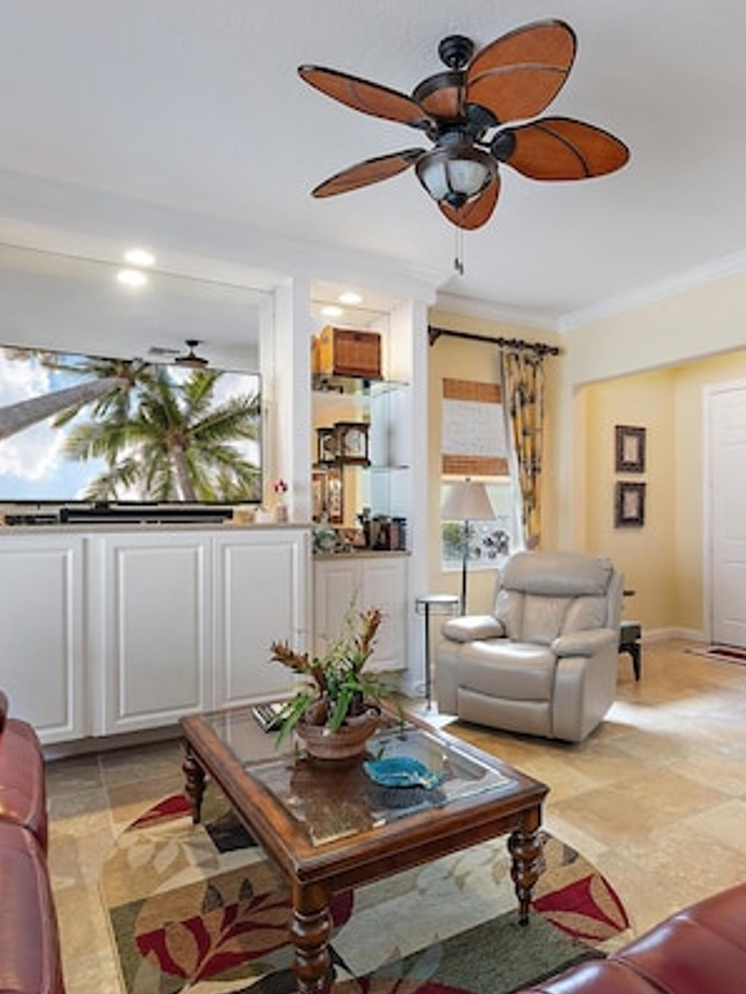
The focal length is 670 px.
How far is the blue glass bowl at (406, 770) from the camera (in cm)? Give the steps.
Endpoints: (366, 773), (438, 774)
Actual size ≈ 22.0 cm
Apparent size = √((438 - 366)² + (774 - 773)²) = 72 px
Depth = focal length × actual size / apparent size = 670 × 22.0 / 72 = 204.7 cm
